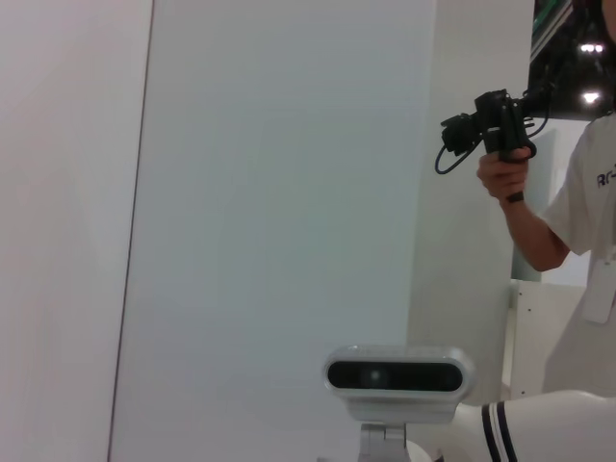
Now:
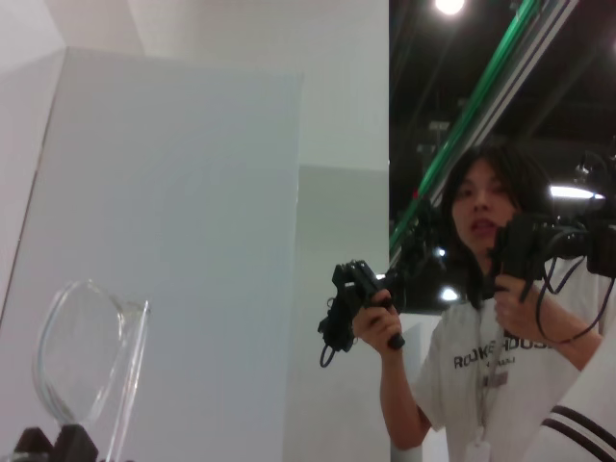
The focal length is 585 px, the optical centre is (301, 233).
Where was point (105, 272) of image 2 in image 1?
[233, 86]
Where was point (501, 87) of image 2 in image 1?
out of view
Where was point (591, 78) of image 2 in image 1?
out of view
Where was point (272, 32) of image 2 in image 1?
out of view
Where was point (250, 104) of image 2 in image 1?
out of view
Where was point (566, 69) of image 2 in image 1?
out of view
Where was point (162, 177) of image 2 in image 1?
out of view
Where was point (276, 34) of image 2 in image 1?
out of view
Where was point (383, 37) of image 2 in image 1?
out of view
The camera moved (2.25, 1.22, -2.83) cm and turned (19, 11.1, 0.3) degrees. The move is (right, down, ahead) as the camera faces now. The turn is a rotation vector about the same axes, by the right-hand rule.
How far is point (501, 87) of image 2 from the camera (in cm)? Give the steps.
Same point in image 1: out of view, so can't triangulate
Depth ~ 329.9 cm
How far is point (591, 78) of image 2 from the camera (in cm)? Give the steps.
Same point in image 1: out of view, so can't triangulate
Depth ~ 379.6 cm
